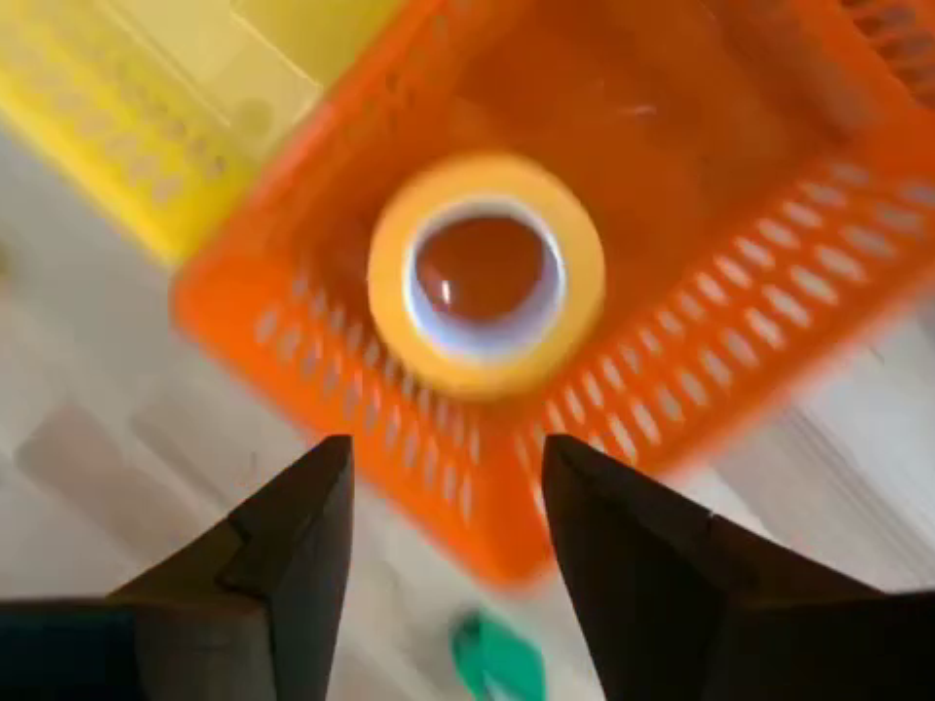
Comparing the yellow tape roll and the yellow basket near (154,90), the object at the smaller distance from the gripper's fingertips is the yellow tape roll.
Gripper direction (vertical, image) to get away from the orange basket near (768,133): down.
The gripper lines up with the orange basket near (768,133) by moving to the right.
